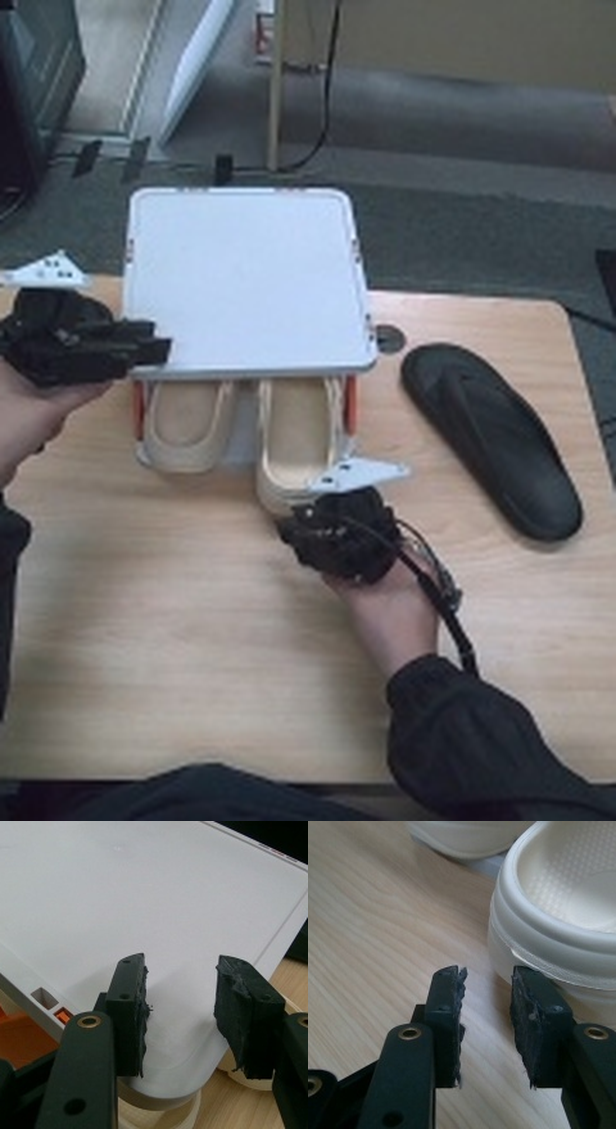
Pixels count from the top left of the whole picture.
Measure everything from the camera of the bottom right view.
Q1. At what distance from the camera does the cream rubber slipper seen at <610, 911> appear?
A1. Approx. 140 mm.

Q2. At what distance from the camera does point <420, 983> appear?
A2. Approx. 163 mm.

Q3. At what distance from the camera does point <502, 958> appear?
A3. Approx. 125 mm.

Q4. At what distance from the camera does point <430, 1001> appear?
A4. Approx. 82 mm.

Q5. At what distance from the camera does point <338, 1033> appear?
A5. Approx. 154 mm.

